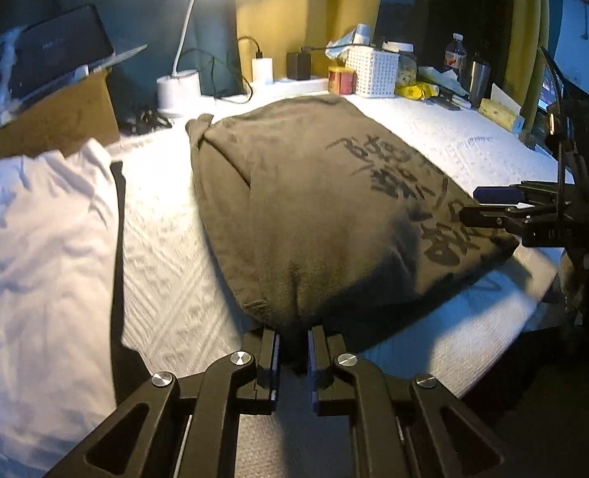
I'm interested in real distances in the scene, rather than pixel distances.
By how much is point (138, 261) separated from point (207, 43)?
449 millimetres

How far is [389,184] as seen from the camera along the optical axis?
0.215 meters

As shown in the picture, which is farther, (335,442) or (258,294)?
(258,294)

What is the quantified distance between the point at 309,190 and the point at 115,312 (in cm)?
16.5

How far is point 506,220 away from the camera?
14.5cm

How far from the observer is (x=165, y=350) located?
0.121 meters

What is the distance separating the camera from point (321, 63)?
48.6cm

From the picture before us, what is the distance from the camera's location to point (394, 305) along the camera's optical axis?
13.3 cm

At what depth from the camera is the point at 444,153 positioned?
310mm

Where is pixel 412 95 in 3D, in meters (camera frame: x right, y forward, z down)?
(0.281, 0.492, -0.346)

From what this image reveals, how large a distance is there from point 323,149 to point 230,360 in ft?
0.756

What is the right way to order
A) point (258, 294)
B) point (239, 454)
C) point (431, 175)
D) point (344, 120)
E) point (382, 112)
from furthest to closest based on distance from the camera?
point (382, 112) > point (344, 120) > point (431, 175) > point (258, 294) > point (239, 454)

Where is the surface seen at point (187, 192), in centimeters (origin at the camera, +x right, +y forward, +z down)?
(-10.0, 22.2, -4.4)

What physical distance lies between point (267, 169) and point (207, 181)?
0.054 m

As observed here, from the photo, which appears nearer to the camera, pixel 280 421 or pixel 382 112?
pixel 280 421

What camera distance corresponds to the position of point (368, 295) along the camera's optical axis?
12.7cm

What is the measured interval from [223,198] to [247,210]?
28 mm

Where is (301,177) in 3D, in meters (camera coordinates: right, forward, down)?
(0.005, 0.208, -0.051)

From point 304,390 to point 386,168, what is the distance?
21.3cm

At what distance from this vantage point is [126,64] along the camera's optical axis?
0.305 m

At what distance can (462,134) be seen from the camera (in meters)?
0.374

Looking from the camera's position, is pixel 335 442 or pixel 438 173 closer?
pixel 335 442

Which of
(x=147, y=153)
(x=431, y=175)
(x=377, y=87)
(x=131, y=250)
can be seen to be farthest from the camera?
(x=377, y=87)
